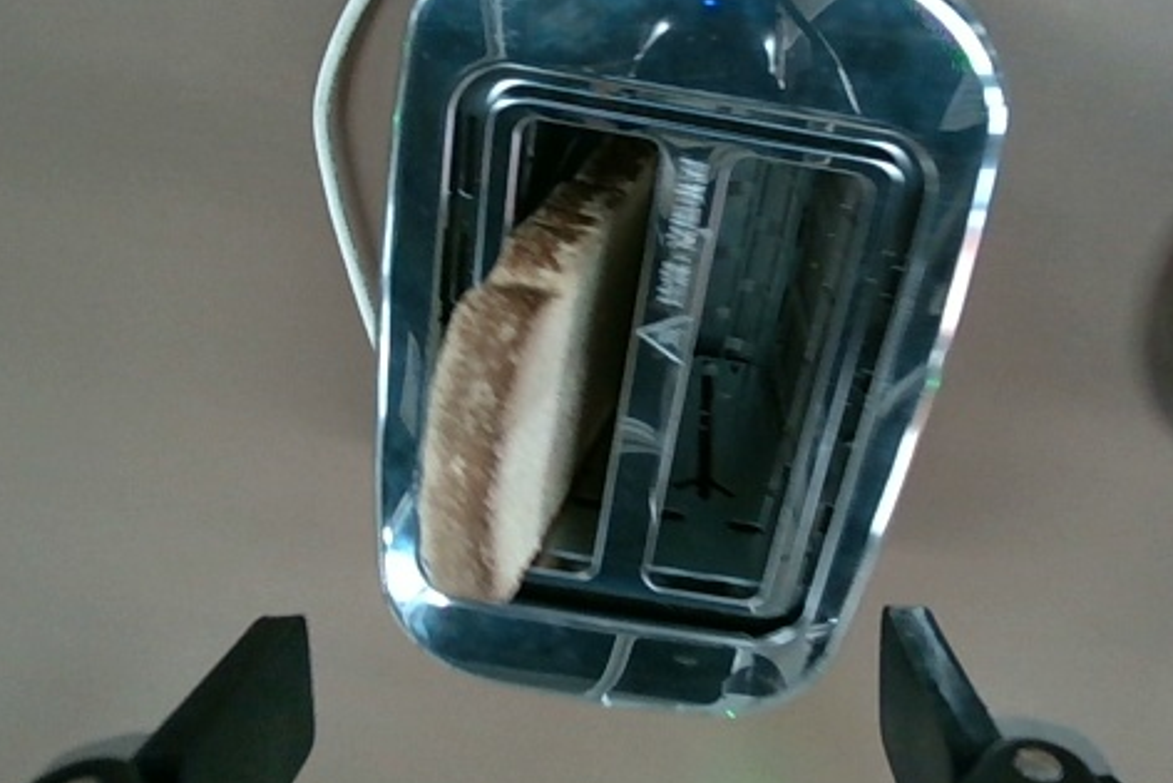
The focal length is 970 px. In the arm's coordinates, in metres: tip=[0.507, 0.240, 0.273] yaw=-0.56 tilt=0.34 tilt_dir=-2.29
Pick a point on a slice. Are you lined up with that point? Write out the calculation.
Slice: at (525, 384)
Where the gripper would land: (646, 342)
Gap right in the image ≈ -0.026 m
Gap up in the image ≈ 0.006 m (measured in the arm's xy plane; from this camera angle, the point appears below the landing spot)
Image right, in the arm's axes = (cos(yaw), sin(yaw)) = (cos(-0.56), sin(-0.56)) = (0.847, -0.531)
Image up, in the arm's axes = (-sin(yaw), cos(yaw)) = (0.531, 0.847)
Move = gap right × image right + gap up × image up = -0.026 × (0.847, -0.531) + 0.006 × (0.531, 0.847) = (-0.019, 0.019) m
New position = tip + move = (0.507, 0.240) + (-0.019, 0.019) = (0.488, 0.259) m
Length of the move = √((-0.019)² + 0.019²) = 0.027 m
Lined up (within 0.02 m)? 0.027 ≥ 0.02, so no
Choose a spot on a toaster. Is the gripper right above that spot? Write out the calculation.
Toaster: at (801, 73)
Where the gripper would land: (646, 342)
Gap right in the image ≈ 0.038 m
Gap up in the image ≈ 0.073 m
Image right, in the arm's axes = (cos(yaw), sin(yaw)) = (cos(-0.56), sin(-0.56)) = (0.847, -0.531)
Image up, in the arm's axes = (-sin(yaw), cos(yaw)) = (0.531, 0.847)
Move = gap right × image right + gap up × image up = 0.038 × (0.847, -0.531) + 0.073 × (0.531, 0.847) = (0.071, 0.042) m
New position = tip + move = (0.507, 0.240) + (0.071, 0.042) = (0.578, 0.282) m
Length of the move = √(0.071² + 0.042²) = 0.082 m
Lined up (within 0.02 m)? 0.082 ≥ 0.02, so no
